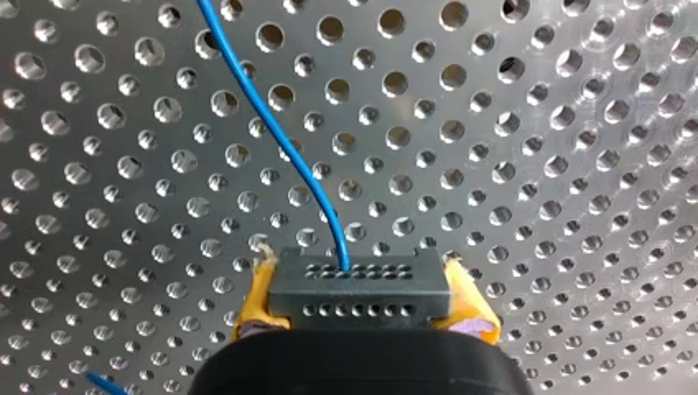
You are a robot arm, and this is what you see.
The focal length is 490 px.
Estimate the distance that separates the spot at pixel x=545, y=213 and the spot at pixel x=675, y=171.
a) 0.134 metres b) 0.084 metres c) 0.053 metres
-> c)
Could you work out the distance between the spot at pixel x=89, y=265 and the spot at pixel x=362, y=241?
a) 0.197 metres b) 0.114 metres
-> b)
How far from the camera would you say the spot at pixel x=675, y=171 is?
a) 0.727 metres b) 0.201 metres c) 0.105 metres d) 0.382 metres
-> b)
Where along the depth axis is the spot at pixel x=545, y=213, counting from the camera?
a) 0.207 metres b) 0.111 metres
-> a)
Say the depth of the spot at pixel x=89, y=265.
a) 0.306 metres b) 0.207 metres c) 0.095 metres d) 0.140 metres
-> b)
